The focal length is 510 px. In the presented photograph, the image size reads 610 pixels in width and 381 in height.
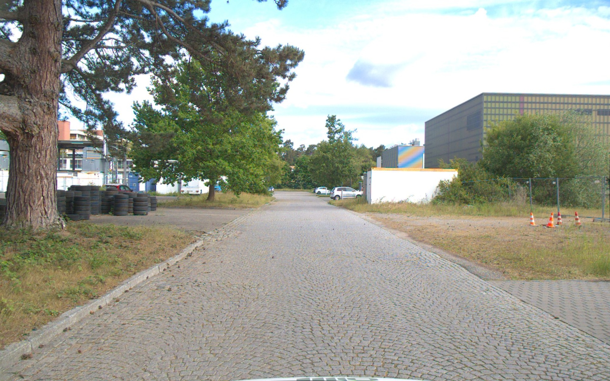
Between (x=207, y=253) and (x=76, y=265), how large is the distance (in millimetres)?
3969

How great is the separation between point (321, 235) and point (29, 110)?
889 cm

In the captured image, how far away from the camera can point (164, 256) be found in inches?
409

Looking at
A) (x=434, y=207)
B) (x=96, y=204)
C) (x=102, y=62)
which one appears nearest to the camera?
(x=102, y=62)

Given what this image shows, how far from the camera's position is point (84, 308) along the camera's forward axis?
613cm

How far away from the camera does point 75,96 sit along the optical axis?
53.4ft

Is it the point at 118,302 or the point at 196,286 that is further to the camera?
the point at 196,286

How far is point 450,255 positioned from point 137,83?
42.2ft

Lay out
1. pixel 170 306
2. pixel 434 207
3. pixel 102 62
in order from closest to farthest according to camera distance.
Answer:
pixel 170 306 < pixel 102 62 < pixel 434 207

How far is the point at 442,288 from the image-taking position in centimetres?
793

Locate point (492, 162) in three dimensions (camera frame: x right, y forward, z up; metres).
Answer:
(13.52, 38.00, 1.76)

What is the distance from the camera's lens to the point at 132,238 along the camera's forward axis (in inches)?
459

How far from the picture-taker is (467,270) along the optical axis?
9726 millimetres

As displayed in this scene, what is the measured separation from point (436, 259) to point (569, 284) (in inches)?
114

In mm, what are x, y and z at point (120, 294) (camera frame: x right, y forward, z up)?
(-2688, 7263, -1440)

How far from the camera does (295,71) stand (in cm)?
1571

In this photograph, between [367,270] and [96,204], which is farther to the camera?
[96,204]

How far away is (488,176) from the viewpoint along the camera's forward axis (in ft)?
119

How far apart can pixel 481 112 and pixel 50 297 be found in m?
49.7

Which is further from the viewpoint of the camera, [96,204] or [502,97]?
[502,97]

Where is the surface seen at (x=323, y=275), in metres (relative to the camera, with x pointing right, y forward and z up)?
(0.23, 8.83, -1.45)

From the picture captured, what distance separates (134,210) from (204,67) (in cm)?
1262

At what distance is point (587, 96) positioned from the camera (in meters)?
50.7
